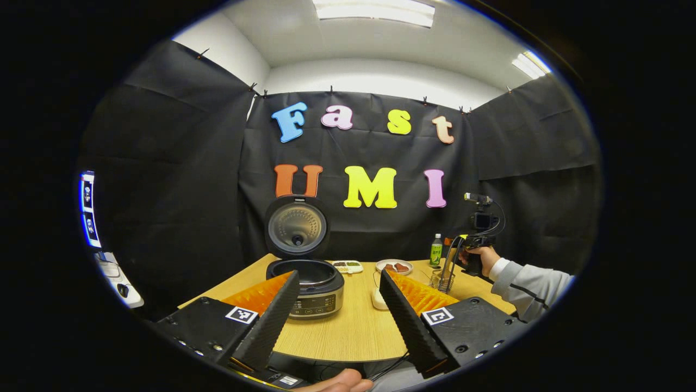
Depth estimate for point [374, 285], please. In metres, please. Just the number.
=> 0.646
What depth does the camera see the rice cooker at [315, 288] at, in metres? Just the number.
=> 0.382
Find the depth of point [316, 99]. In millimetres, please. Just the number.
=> 1087
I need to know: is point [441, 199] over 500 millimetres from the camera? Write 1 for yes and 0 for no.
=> 1
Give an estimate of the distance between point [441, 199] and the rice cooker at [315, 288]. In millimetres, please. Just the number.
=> 969
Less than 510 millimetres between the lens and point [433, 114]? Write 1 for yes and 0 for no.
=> 0
